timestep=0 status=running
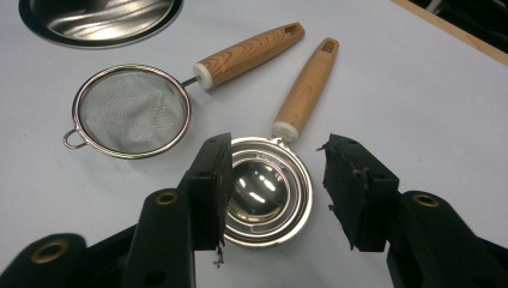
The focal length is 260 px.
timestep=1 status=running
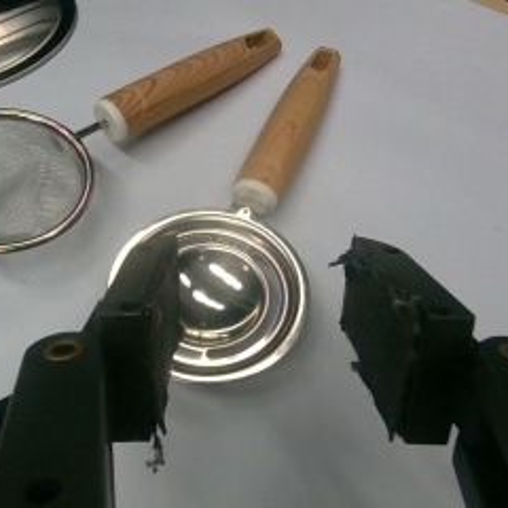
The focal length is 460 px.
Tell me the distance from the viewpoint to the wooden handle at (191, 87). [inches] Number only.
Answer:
9
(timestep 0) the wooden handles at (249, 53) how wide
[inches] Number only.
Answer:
1
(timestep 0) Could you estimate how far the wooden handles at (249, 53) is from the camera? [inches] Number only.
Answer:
8
